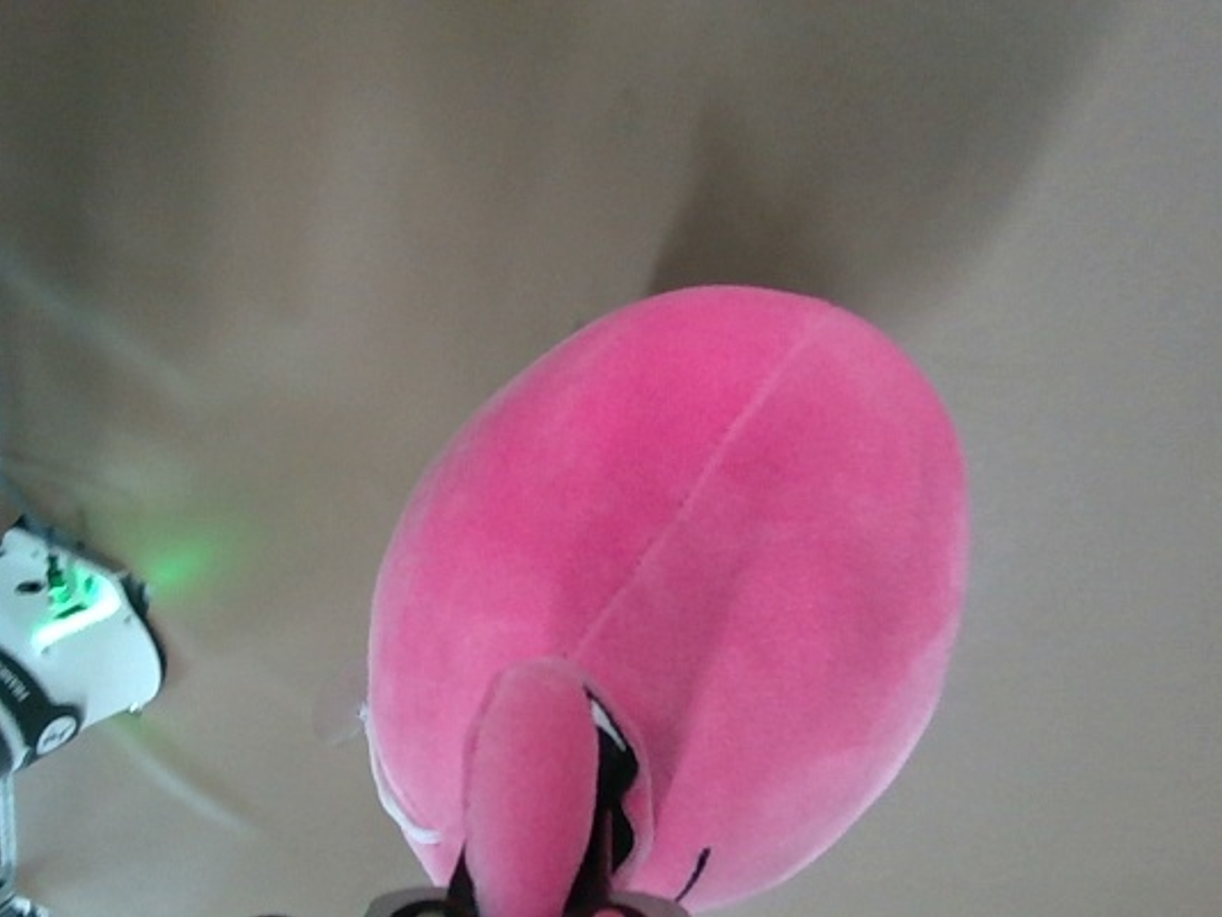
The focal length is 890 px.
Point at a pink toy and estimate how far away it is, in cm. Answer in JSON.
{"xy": [698, 526], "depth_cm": 16.9}
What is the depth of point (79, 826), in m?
1.15
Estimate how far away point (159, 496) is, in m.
0.78
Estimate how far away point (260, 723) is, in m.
0.86
